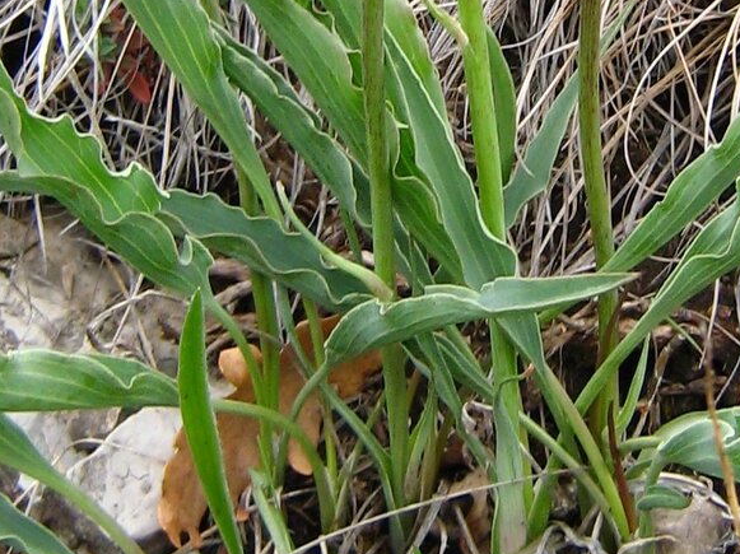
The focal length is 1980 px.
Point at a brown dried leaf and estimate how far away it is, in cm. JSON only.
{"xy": [249, 431], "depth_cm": 46.4}
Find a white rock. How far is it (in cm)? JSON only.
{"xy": [133, 469], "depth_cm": 47.3}
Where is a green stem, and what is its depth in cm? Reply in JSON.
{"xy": [592, 57], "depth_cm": 37.7}
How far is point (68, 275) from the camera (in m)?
0.511
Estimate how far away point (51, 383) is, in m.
0.376
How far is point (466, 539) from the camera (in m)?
0.443
